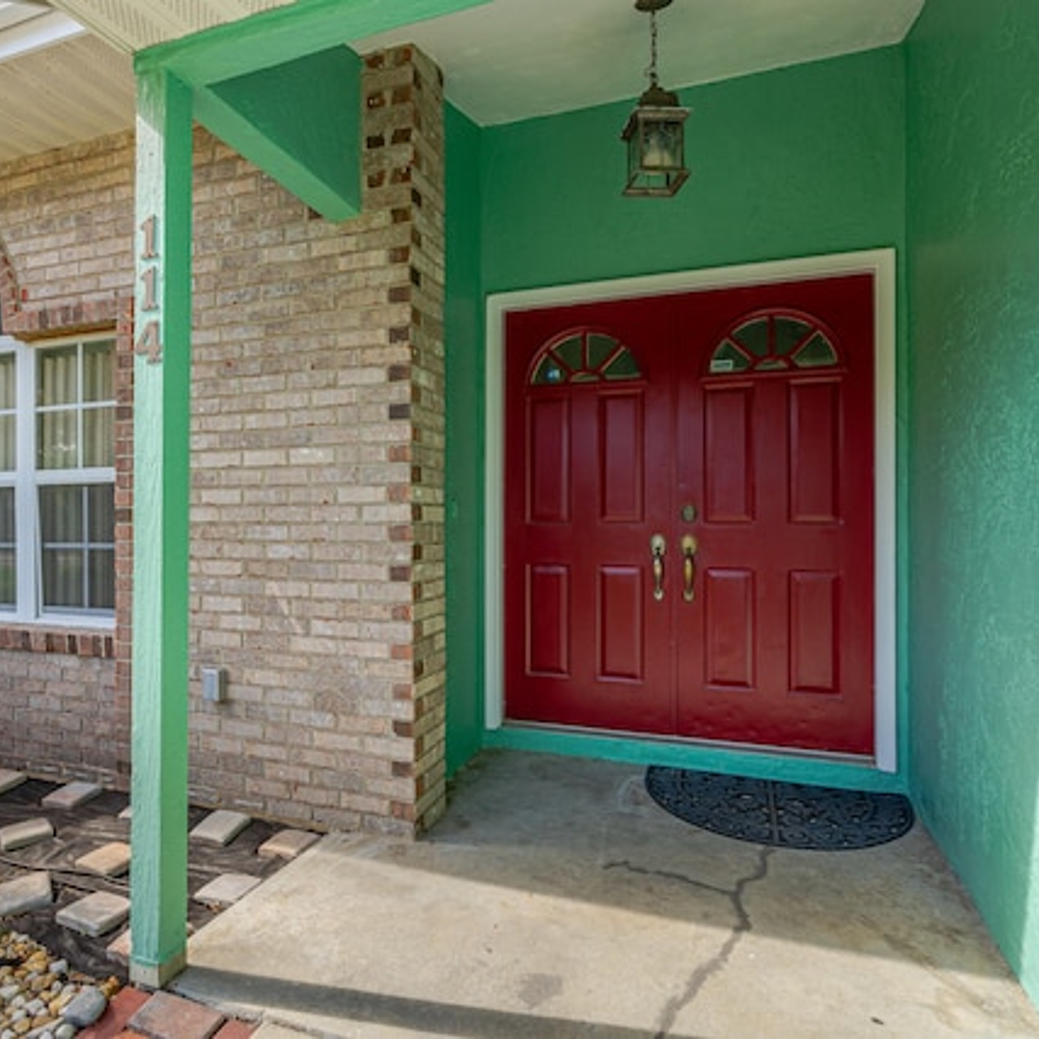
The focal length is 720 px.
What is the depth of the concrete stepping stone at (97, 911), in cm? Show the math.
Edge pixels: (65, 928), (127, 898)
Actual size ≈ 20.6 cm
Size in the image = √((127 − 65)² + (928 − 898)²) = 69 px
Depth = focal length × actual size ÷ size in the image = 720 × 20.6 ÷ 69 = 215.0 cm
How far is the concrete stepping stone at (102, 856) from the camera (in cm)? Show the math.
Edge pixels: (74, 862), (129, 863)
Actual size ≈ 19.1 cm
Size in the image = √((129 − 74)² + (863 − 862)²) = 55 px
Depth = focal length × actual size ÷ size in the image = 720 × 19.1 ÷ 55 = 250.0 cm
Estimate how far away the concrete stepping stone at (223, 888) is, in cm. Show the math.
Edge pixels: (193, 899), (260, 878)
Actual size ≈ 22.2 cm
Size in the image = √((260 − 193)² + (899 − 878)²) = 70 px
Depth = focal length × actual size ÷ size in the image = 720 × 22.2 ÷ 70 = 228.3 cm
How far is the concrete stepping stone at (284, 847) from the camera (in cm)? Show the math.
Edge pixels: (257, 854), (319, 837)
Actual size ≈ 23.1 cm
Size in the image = √((319 − 257)² + (854 − 837)²) = 64 px
Depth = focal length × actual size ÷ size in the image = 720 × 23.1 ÷ 64 = 259.9 cm
